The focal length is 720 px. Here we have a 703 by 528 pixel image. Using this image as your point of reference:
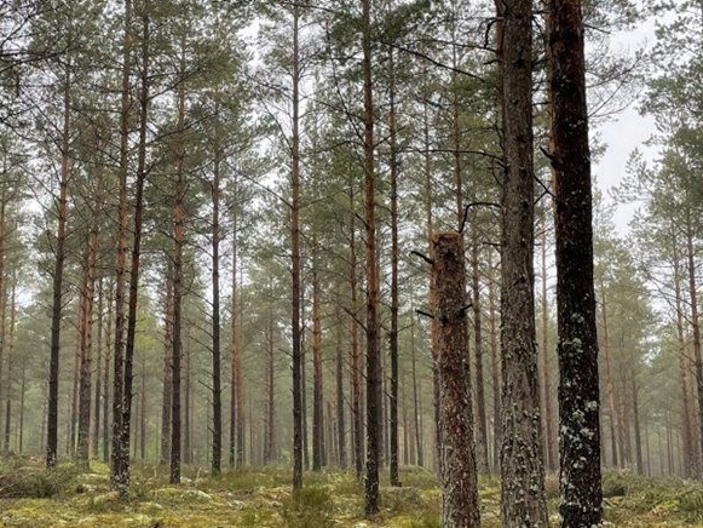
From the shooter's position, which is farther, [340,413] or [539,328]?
[539,328]

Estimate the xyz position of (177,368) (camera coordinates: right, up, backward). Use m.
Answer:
(-4.26, -2.56, -17.03)

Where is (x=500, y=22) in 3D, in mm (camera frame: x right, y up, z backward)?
(1628, 2752, -8642)

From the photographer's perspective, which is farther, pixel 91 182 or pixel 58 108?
pixel 91 182

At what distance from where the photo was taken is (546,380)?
3174cm

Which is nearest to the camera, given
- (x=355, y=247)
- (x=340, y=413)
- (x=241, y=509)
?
(x=241, y=509)

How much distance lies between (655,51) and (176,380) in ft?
38.3

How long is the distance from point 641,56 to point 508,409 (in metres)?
7.37

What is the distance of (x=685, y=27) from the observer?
15.5 metres

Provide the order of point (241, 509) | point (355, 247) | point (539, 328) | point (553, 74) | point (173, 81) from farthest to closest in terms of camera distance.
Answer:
point (539, 328) → point (355, 247) → point (173, 81) → point (241, 509) → point (553, 74)

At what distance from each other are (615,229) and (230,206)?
1943cm

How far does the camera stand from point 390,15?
850cm

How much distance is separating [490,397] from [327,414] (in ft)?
39.1

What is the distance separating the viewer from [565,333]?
5.96 meters

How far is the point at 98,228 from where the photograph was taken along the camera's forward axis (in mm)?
17926

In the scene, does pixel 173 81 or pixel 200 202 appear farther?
pixel 200 202

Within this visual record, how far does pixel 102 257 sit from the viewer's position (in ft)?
67.8

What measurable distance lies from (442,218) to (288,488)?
28.0 ft

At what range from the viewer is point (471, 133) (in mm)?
15156

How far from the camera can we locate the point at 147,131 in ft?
46.1

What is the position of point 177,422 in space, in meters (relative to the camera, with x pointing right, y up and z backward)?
(-3.74, -3.39, -14.94)

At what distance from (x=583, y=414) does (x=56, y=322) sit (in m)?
14.2

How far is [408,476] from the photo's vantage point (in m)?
22.4
